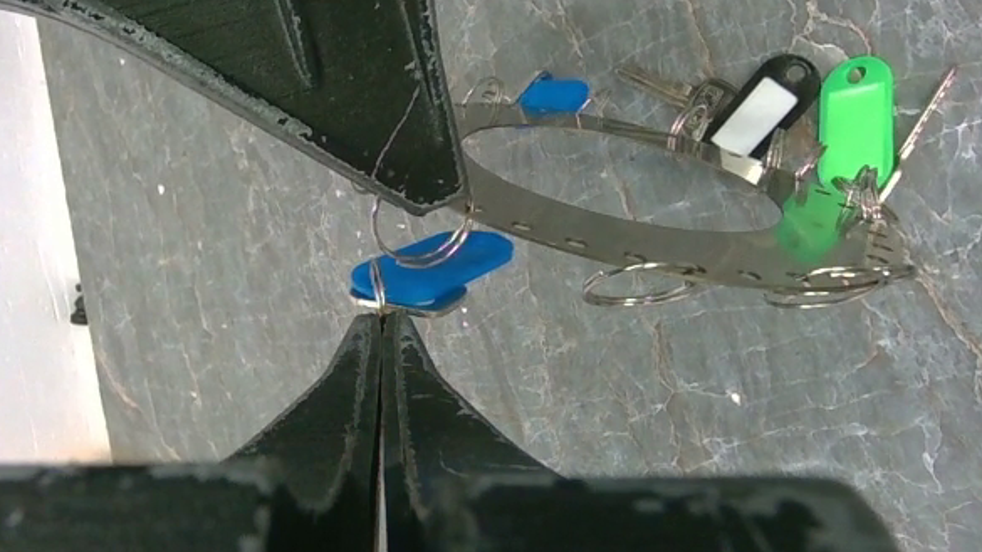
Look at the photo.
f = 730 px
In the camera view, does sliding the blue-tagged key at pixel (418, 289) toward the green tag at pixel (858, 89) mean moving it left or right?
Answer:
right
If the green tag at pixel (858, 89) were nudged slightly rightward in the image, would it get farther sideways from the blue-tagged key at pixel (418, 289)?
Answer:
yes
